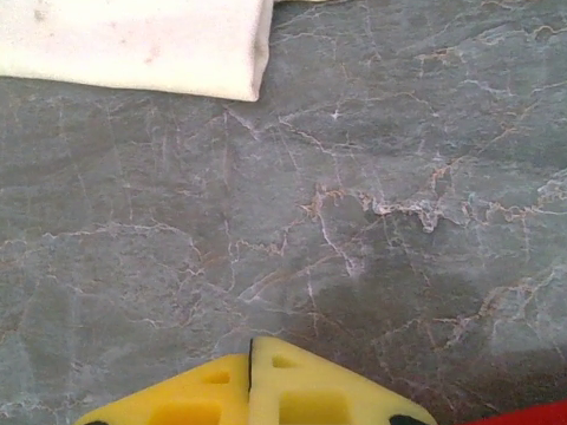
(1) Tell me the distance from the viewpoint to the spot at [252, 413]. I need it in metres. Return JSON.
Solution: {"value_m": 0.066}
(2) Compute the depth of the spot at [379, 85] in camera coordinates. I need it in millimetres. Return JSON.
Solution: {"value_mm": 141}
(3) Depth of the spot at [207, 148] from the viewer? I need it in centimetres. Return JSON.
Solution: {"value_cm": 15.2}
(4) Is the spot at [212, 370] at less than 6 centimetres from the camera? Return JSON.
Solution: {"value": false}
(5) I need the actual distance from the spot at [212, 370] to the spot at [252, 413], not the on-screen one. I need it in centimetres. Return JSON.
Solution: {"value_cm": 1.7}
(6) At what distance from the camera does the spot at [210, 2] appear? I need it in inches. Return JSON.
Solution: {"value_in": 5.5}
